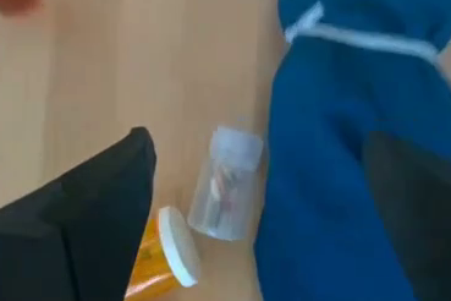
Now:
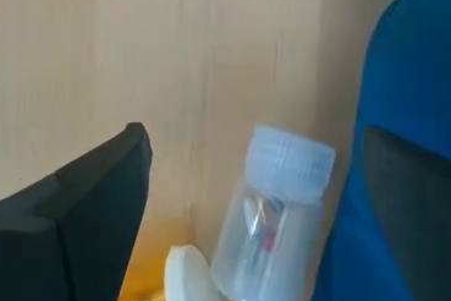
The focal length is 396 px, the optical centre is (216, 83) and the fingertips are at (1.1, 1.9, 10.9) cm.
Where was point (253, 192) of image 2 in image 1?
[215, 169]
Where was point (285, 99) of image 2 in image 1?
[233, 108]
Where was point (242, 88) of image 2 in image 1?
[207, 102]
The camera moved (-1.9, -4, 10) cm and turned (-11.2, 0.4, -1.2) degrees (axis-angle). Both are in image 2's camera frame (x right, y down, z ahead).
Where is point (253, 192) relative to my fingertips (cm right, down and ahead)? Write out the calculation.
In image 1: (215, 169)
Lens distortion: small
Without the rotation = (215, 169) rotated by (11.2, -0.4, 1.2) degrees = (211, 90)
Disparity in y = 90 - 192 = -102 px
Pixels from centre = 90 - 83 = 7 px
Depth = (focal length * move down - pixels from centre * move ahead) / disparity = (396 * (-4) - 7 * 10) / (-102) = (-1584 - 70) / (-102) = -1654 / (-102) = 16.2 cm
Right of the camera = (x - centre x) * depth / focal length = (253 - 216) * 16.2 / 396 = 1.5 cm
Down from the camera = (y - centre y) * depth / focal length = (192 - 83) * 16.2 / 396 = 4.5 cm
Offset = (right, down, depth) - fingertips = (1.5, 4.5, 16.2) - (1.1, 1.9, 10.9) = (0.4, 2.6, 5.3) cm
Between the fingers? no
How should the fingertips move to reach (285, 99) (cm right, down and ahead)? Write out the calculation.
In image 1: (233, 108)
Lens distortion: small
Without the rotation = (233, 108) rotated by (11.2, -0.4, 1.2) degrees = (231, 31)
Disparity in y = 31 - 99 = -68 px
Pixels from centre = 31 - 83 = -52 px
Depth = (focal length * move down - pixels from centre * move ahead) / disparity = (396 * (-4) - (-52) * 10) / (-68) = (-1584 - (-520)) / (-68) = -1064 / (-68) = 15.6 cm
Right of the camera = (x - centre x) * depth / focal length = (285 - 216) * 15.6 / 396 = 2.7 cm
Down from the camera = (y - centre y) * depth / focal length = (99 - 83) * 15.6 / 396 = 0.6 cm
Offset = (right, down, depth) - fingertips = (2.7, 0.6, 15.6) - (1.1, 1.9, 10.9) = (1.6, -1.3, 4.7) cm
Between the fingers? no
